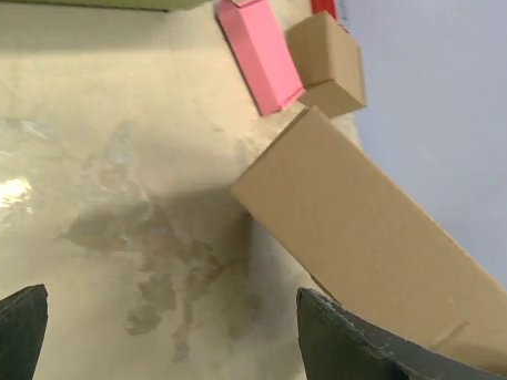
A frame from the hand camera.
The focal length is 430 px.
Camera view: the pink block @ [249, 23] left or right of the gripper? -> right
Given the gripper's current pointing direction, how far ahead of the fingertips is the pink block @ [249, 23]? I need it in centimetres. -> approx. 40.8 centimetres
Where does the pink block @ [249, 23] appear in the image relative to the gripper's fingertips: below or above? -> above
